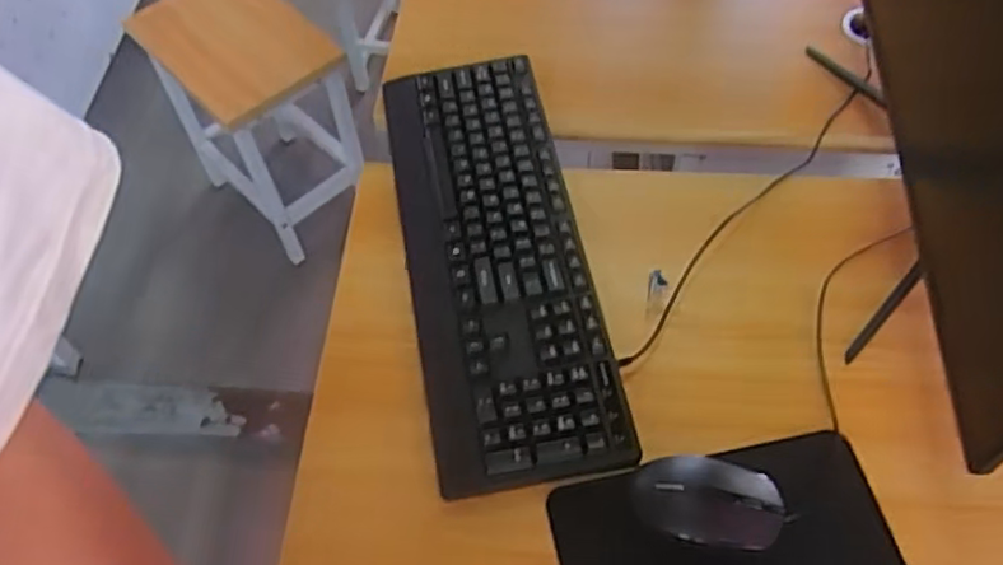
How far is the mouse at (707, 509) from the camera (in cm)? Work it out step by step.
Edges: (631, 482), (786, 521)
Actual size: about 11.9 cm
Size in pixels = sqrt((786 - 631)^2 + (521 - 482)^2) = 160 px
Focal length: about 830 px
Depth = focal length * actual size / size in pixels = 830 * 11.9 / 160 = 61.7 cm
